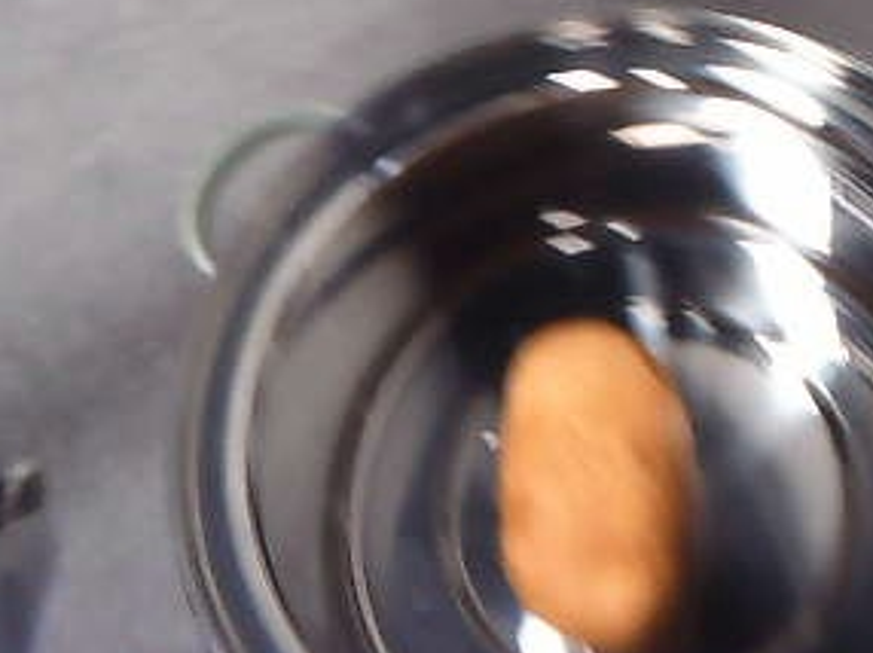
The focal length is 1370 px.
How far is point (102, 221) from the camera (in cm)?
59.3
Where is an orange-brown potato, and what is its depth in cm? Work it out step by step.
Location: (593, 486)
Edges: (596, 321), (596, 651)
Size in the image = 651 - 321 = 330 px
Physical size ≈ 9.3 cm
Depth = focal length × physical size / size in the image = 1370 × 9.3 / 330 = 38.6 cm
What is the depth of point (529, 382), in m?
0.397
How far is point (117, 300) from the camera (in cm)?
56.9
